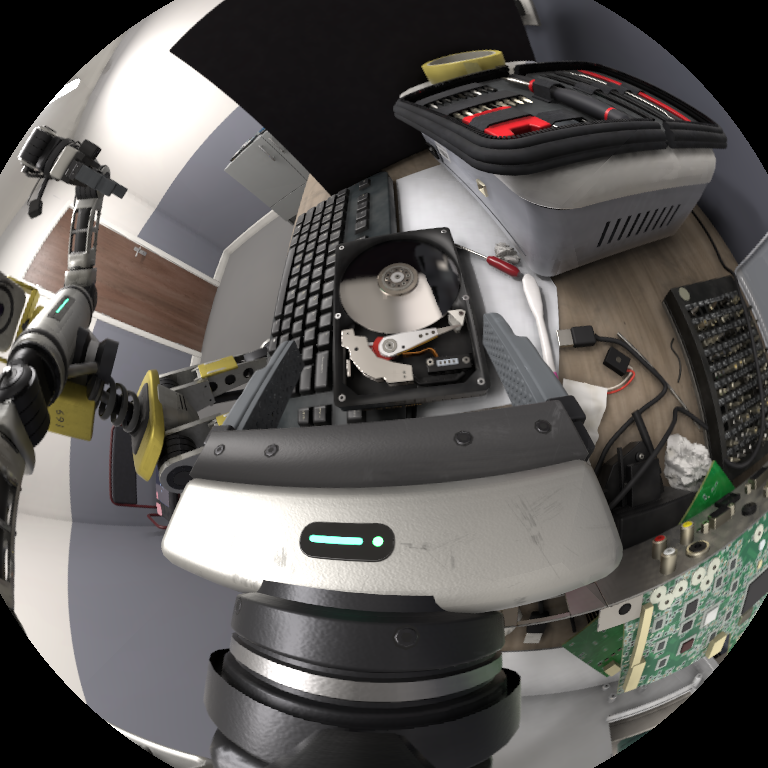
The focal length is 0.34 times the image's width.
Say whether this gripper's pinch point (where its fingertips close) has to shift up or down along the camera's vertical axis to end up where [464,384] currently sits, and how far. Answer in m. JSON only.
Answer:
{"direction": "down", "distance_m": 0.026}

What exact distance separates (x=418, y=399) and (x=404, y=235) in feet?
0.47

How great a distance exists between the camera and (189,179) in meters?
1.41

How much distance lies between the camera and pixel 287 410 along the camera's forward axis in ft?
0.78

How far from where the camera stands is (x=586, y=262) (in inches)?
5.74

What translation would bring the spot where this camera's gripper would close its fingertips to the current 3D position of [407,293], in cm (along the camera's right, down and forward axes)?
(1.5, -4.2, 3.8)

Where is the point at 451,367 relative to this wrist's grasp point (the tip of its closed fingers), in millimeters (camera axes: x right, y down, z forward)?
(42, 15, 18)

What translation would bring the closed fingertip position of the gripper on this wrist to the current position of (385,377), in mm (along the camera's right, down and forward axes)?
(-1, 21, 20)

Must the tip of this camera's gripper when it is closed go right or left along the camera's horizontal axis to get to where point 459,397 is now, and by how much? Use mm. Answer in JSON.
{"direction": "right", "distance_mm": 47}

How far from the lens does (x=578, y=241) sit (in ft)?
0.39

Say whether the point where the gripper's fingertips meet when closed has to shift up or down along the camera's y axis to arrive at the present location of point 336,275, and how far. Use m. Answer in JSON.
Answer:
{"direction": "up", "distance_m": 0.063}

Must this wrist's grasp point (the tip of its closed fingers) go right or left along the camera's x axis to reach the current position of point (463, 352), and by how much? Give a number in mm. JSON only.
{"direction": "right", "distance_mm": 52}

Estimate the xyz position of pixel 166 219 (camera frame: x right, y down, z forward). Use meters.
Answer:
(-2.250, -1.701, 1.678)

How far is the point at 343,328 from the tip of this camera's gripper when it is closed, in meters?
0.05

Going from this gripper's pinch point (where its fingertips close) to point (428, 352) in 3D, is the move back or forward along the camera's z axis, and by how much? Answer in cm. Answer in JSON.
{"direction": "forward", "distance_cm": 2.9}

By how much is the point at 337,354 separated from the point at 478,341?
9.6cm

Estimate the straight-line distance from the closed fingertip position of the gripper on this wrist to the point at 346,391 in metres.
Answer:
0.05

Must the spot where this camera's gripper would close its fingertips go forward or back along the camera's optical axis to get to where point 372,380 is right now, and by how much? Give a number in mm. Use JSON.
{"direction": "forward", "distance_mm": 32}

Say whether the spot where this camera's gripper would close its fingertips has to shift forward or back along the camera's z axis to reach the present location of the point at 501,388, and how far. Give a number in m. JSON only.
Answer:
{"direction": "forward", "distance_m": 0.019}

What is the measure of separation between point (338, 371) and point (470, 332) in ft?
0.31
